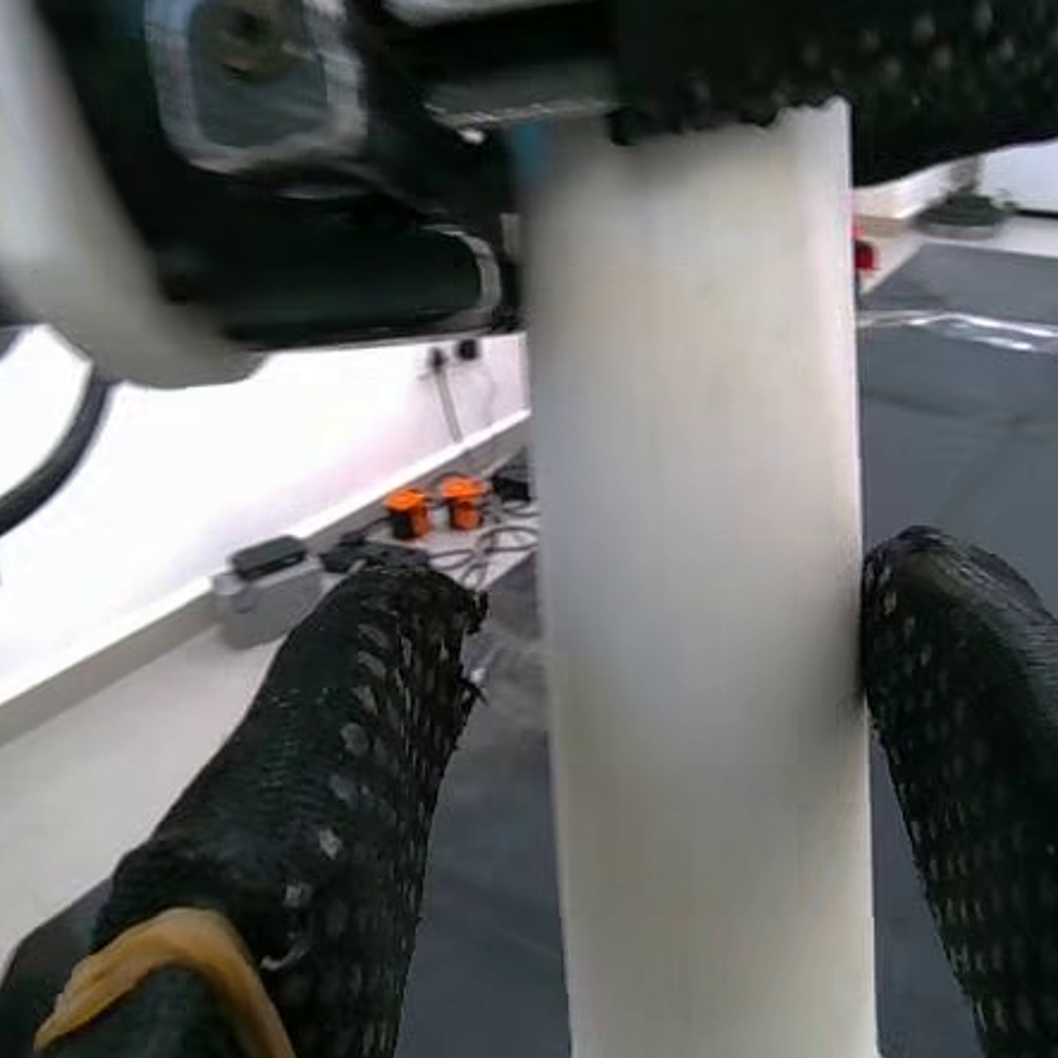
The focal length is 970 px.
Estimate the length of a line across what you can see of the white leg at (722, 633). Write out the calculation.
True size ≈ 3.0 cm
Edge pixels: (548, 644), (853, 625)
Apparent size = √((853 − 548)² + (644 − 625)²) = 306 px
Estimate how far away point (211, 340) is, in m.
0.101
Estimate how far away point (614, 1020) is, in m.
0.103
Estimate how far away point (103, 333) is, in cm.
9.6
